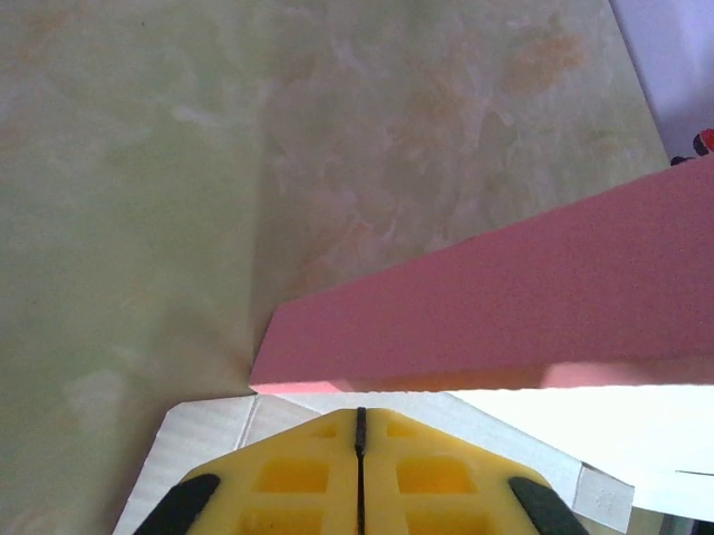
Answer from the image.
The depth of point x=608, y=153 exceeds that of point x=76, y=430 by 24.2 cm.
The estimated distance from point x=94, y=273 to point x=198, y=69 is 7.6 cm.
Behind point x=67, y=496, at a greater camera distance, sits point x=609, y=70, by 28.0 cm.
